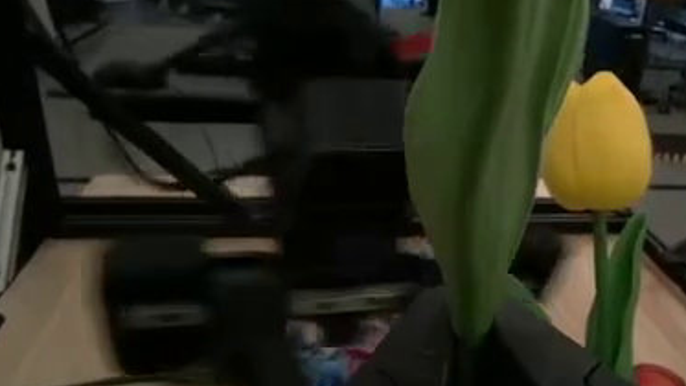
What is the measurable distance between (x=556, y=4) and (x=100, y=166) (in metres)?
0.926

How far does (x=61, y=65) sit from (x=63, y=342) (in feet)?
0.919

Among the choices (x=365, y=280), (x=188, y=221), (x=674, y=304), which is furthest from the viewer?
(x=188, y=221)

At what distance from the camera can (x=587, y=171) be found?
184mm

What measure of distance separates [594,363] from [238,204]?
66.4 cm

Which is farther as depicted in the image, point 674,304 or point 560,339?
point 674,304

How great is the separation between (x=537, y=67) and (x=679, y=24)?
5333mm

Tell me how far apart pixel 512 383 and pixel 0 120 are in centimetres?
68.9

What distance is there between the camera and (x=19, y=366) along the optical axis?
0.520 meters

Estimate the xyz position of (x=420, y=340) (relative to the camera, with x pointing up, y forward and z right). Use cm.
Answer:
(-2.0, 8.0, 1.1)

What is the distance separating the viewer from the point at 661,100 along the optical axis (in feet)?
13.955

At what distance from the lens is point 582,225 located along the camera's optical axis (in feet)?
2.457

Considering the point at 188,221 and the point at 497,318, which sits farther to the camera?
the point at 188,221

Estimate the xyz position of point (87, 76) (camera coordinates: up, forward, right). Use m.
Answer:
(0.121, 0.655, -0.263)

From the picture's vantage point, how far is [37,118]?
65.8 cm

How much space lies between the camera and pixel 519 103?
0.273ft

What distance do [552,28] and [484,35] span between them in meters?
0.011

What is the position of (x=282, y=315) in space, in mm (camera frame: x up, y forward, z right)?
(-43, 212, -21)

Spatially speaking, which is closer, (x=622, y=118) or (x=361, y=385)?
(x=361, y=385)

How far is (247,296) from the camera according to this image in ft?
0.693

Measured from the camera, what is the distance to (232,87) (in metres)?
1.087

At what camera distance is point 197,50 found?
1189mm

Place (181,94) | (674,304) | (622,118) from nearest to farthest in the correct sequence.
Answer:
1. (622,118)
2. (674,304)
3. (181,94)
